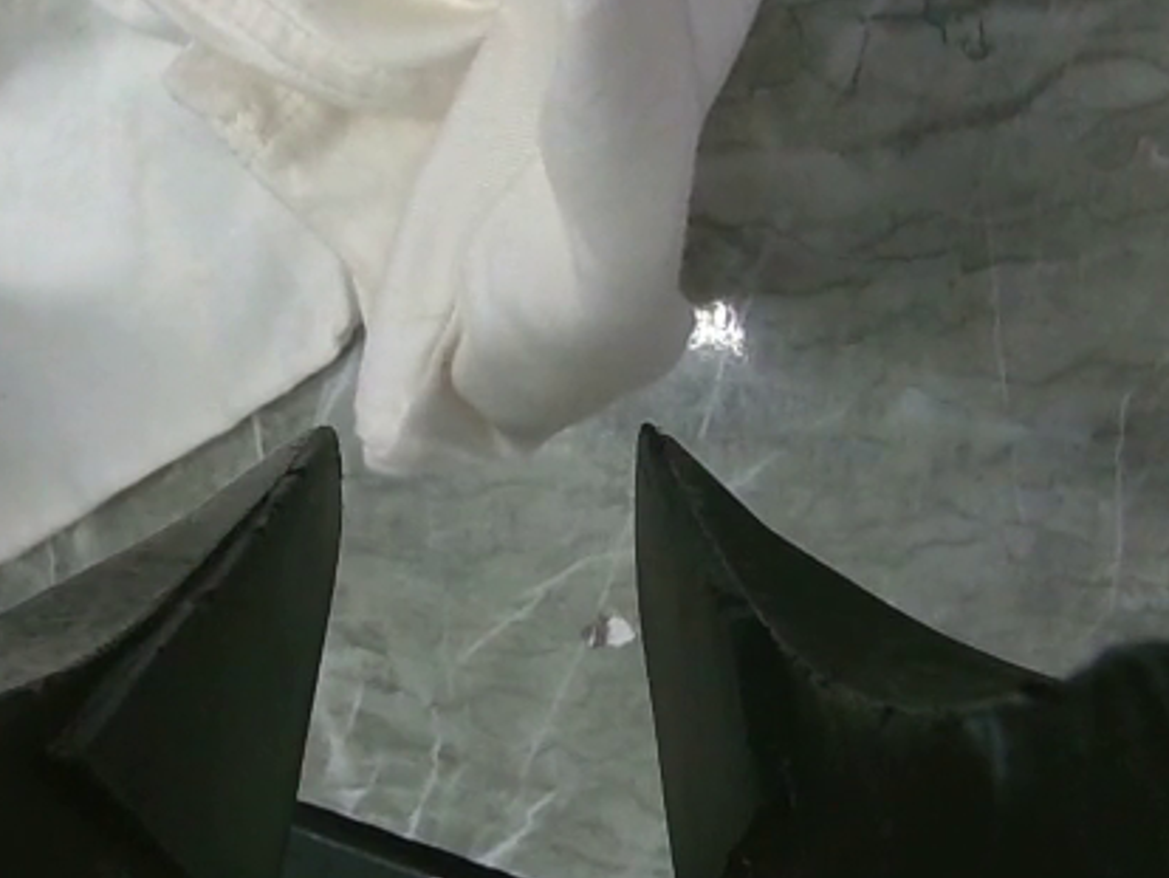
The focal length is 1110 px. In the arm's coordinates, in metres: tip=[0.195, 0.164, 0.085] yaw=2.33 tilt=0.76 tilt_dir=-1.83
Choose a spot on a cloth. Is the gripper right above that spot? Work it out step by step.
Cloth: pixel (258, 1)
Where the gripper would land: (512, 439)
Gap right in the picture ≈ -0.055 m
Gap up in the picture ≈ 0.061 m
Picture right, in the arm's axes = (cos(yaw), sin(yaw)) = (cos(2.33), sin(2.33)) = (-0.688, 0.725)
Picture up, in the arm's axes = (-sin(yaw), cos(yaw)) = (-0.725, -0.688)
Move = gap right × picture right + gap up × picture up = -0.055 × (-0.688, 0.725) + 0.061 × (-0.725, -0.688) = (-0.006, -0.082) m
Target = tip + move = (0.195, 0.164) + (-0.006, -0.082) = (0.189, 0.082) m
Length of the move = √((-0.006)² + (-0.082)²) = 0.082 m
Lined up (within 0.02 m)? 0.082 ≥ 0.02, so no
